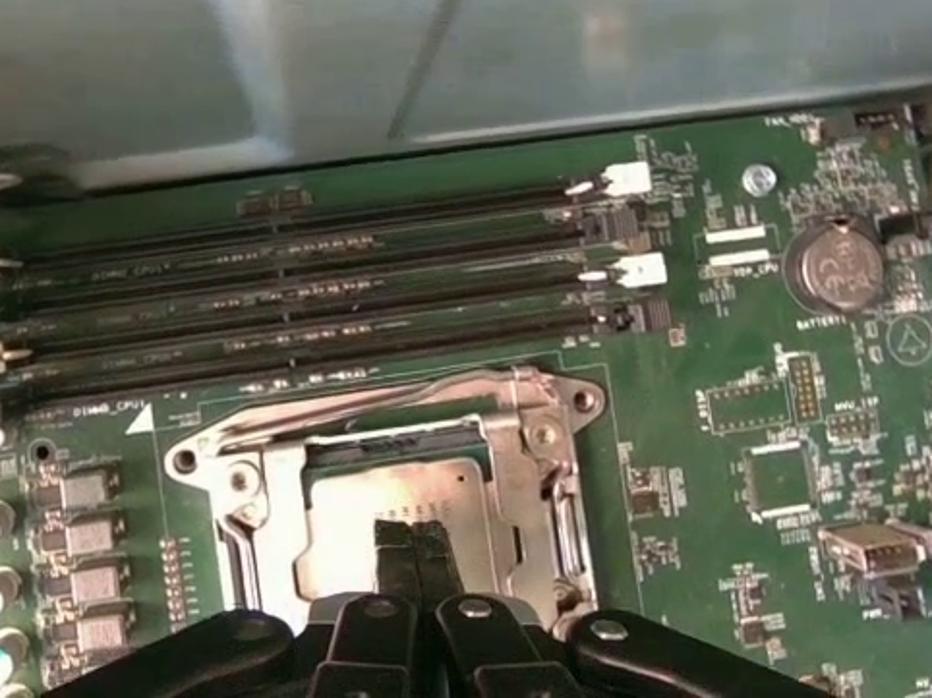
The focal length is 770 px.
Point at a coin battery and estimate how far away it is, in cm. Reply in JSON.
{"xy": [832, 263], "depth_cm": 18.2}
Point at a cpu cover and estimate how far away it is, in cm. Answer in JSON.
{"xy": [542, 476], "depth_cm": 17.5}
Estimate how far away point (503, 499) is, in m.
0.17
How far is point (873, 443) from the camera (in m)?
0.19
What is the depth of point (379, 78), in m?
0.12
